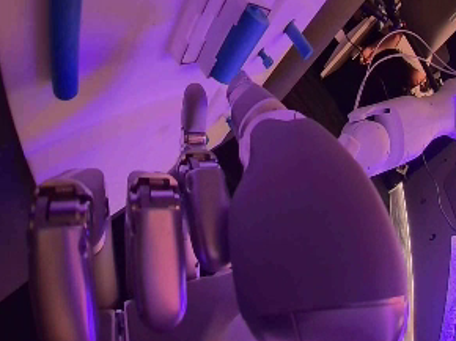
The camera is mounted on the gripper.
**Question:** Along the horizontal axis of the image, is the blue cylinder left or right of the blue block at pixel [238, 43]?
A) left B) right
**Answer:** A

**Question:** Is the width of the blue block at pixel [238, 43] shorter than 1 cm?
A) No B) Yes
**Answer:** A

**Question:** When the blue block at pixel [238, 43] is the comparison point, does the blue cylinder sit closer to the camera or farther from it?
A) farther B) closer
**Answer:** B

